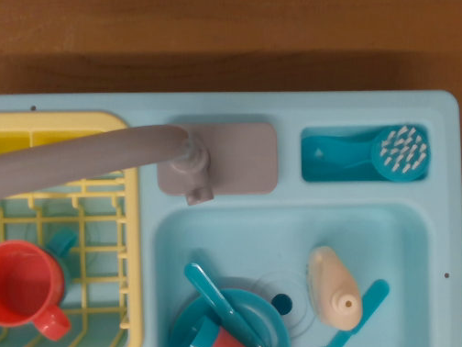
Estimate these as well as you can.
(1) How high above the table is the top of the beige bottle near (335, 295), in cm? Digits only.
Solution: 14.1
